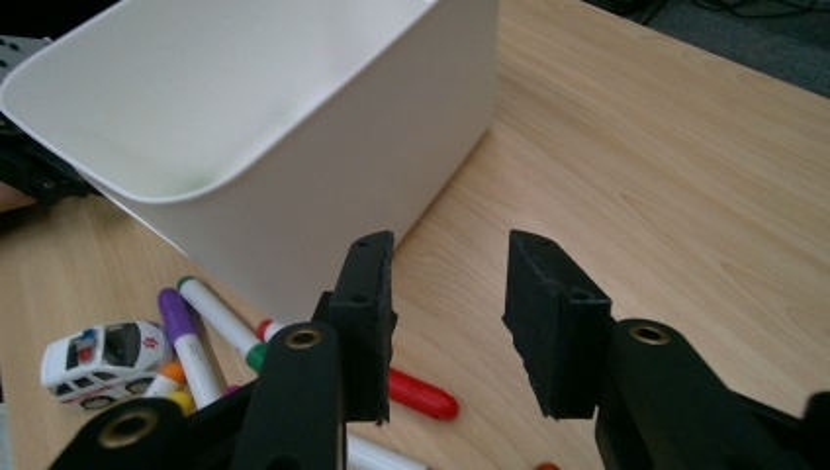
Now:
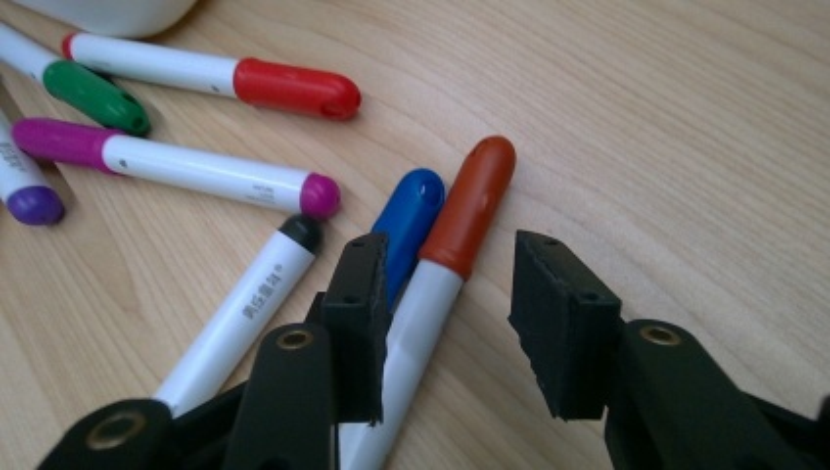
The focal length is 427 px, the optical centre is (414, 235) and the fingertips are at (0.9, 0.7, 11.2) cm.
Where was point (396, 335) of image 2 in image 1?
out of view
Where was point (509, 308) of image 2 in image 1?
out of view
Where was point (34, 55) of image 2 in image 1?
[243, 337]
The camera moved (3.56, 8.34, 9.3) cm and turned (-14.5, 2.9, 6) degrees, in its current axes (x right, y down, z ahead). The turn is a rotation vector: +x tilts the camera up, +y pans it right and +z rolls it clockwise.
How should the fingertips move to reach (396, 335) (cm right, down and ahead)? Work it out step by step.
In image 1: out of view, so can't triangulate
Estimated depth ≈ 12.0 cm
Right of the camera = (x − centre x) × depth / focal length = (396 − 414) × 12.0 / 427 = -0.5 cm
Down from the camera = (y − centre y) × depth / focal length = (335 − 235) × 12.0 / 427 = 2.8 cm
From the fingertips = (right, down, depth) − fingertips = (-0.5, 2.8, 12.0) − (0.9, 0.7, 11.2) = (-1.4, 2.1, 0.8) cm
Between the fingers? no
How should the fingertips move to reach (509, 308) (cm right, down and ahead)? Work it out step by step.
In image 1: out of view, so can't triangulate
Estimated depth ≈ 13.0 cm
Right of the camera = (x − centre x) × depth / focal length = (509 − 414) × 13.0 / 427 = 2.9 cm
Down from the camera = (y − centre y) × depth / focal length = (308 − 235) × 13.0 / 427 = 2.2 cm
From the fingertips = (right, down, depth) − fingertips = (2.9, 2.2, 13.0) − (0.9, 0.7, 11.2) = (2.0, 1.5, 1.8) cm
Between the fingers? no
